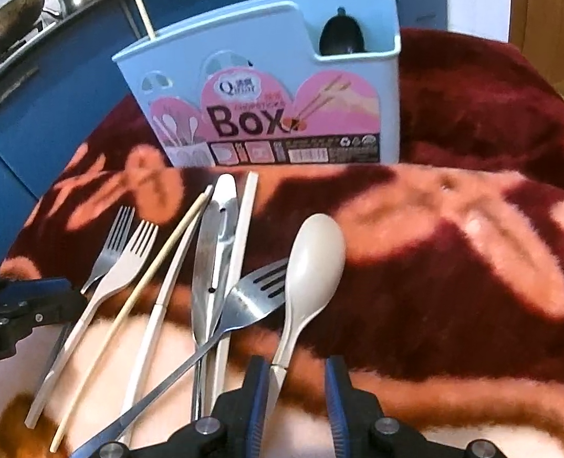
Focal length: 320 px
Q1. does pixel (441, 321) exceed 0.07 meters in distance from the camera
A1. Yes.

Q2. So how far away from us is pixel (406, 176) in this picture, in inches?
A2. 7.3 inches.

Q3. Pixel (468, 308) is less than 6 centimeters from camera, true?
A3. No.

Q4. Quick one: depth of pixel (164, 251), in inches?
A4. 7.2 inches.

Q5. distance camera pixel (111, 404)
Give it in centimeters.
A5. 13.6 centimeters.

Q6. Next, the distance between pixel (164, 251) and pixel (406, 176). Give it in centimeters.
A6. 15.1 centimeters.

